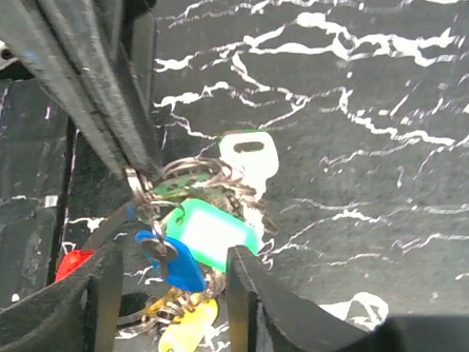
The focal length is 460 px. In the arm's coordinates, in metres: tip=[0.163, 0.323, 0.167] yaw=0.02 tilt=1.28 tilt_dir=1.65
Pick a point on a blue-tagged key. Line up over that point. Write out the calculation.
Blue-tagged key: at (168, 253)
Spot straight below the gripper: (192, 275)
Error right in the image: about -0.008 m
Error up in the image: about 0.008 m
Image right, in the arm's axes = (cos(yaw), sin(yaw)) = (cos(0.02), sin(0.02)) = (1.000, 0.020)
Image up, in the arm's axes = (-sin(yaw), cos(yaw)) = (-0.020, 1.000)
Move = error right * image right + error up * image up = -0.008 * (1.000, 0.020) + 0.008 * (-0.020, 1.000) = (-0.008, 0.008) m
Goal = tip + move = (0.163, 0.323) + (-0.008, 0.008) = (0.155, 0.331) m
Distance to move = sqrt((-0.008)^2 + 0.008^2) = 0.011 m
Lined up before moving (within 0.02 m)? 0.011 < 0.02, so yes
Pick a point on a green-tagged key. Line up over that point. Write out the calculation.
Green-tagged key: at (206, 227)
Spot straight below the gripper: (192, 275)
Error right in the image: about 0.007 m
Error up in the image: about 0.017 m
Image right, in the arm's axes = (cos(yaw), sin(yaw)) = (cos(0.02), sin(0.02)) = (1.000, 0.020)
Image up, in the arm's axes = (-sin(yaw), cos(yaw)) = (-0.020, 1.000)
Move = error right * image right + error up * image up = 0.007 * (1.000, 0.020) + 0.017 * (-0.020, 1.000) = (0.007, 0.017) m
Goal = tip + move = (0.163, 0.323) + (0.007, 0.017) = (0.170, 0.340) m
Distance to move = sqrt(0.007^2 + 0.017^2) = 0.018 m
Lined up before moving (within 0.02 m)? 0.018 < 0.02, so yes
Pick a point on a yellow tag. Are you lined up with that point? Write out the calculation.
Yellow tag: at (183, 334)
Spot straight below the gripper: (192, 275)
Error right in the image: about -0.030 m
Error up in the image: about -0.008 m
Image right, in the arm's axes = (cos(yaw), sin(yaw)) = (cos(0.02), sin(0.02)) = (1.000, 0.020)
Image up, in the arm's axes = (-sin(yaw), cos(yaw)) = (-0.020, 1.000)
Move = error right * image right + error up * image up = -0.030 * (1.000, 0.020) + (-0.008) * (-0.020, 1.000) = (-0.030, -0.009) m
Goal = tip + move = (0.163, 0.323) + (-0.030, -0.009) = (0.133, 0.314) m
Distance to move = sqrt((-0.030)^2 + (-0.009)^2) = 0.031 m
Lined up (within 0.02 m)? 0.031 >= 0.02, so no
